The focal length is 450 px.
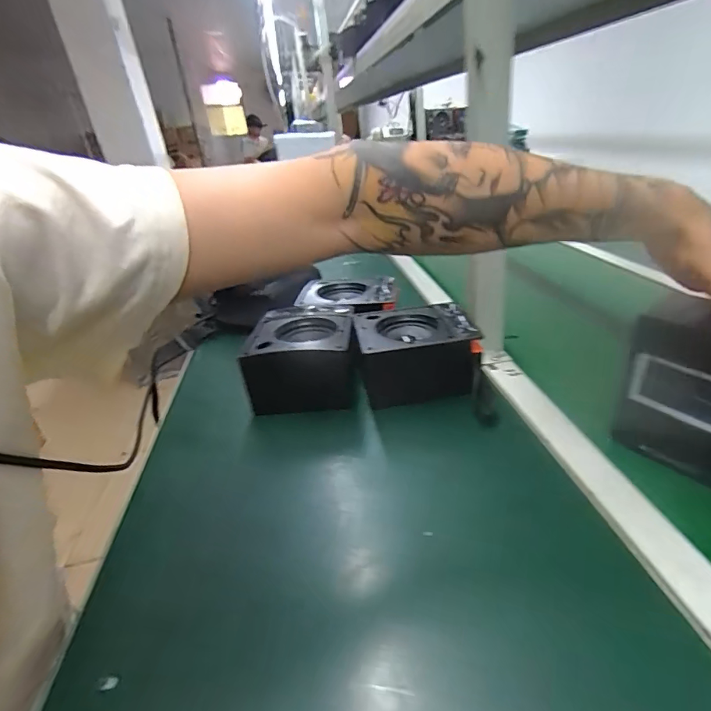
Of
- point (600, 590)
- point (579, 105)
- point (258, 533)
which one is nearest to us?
point (600, 590)

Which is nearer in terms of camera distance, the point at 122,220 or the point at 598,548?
the point at 122,220

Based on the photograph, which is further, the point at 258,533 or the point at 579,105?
the point at 579,105

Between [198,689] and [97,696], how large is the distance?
7.3 centimetres

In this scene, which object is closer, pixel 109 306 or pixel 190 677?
pixel 109 306

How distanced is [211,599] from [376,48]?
127.5 cm

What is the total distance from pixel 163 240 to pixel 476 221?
20.1 centimetres

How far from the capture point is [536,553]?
0.354m

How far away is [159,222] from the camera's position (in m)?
0.269

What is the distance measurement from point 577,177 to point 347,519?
0.360m

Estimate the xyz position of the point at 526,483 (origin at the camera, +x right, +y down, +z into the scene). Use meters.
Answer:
(0.161, 0.119, 0.400)

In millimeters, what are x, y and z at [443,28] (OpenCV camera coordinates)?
(250, -893, 1214)

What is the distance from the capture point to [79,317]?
0.282 meters

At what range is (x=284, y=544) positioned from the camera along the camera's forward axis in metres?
0.447

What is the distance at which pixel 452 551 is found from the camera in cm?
39.6

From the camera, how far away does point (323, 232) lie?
0.321 m

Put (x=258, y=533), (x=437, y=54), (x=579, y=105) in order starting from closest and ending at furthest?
1. (x=258, y=533)
2. (x=579, y=105)
3. (x=437, y=54)

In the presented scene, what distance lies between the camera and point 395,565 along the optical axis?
0.417 meters

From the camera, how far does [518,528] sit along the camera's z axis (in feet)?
1.233

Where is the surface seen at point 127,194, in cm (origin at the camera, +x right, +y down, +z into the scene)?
(-11.9, -8.6, 26.4)

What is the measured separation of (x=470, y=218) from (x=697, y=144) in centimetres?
110.8

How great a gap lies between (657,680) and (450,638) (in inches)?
6.02

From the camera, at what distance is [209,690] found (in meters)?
0.392
